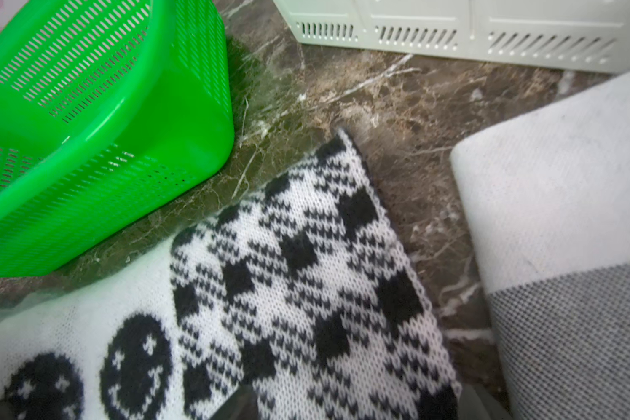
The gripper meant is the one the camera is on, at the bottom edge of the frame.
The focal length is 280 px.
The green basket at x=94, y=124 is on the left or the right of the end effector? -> Left
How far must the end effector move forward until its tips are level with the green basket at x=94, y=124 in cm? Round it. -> 10 centimetres
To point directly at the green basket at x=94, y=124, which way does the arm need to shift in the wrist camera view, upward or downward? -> Up
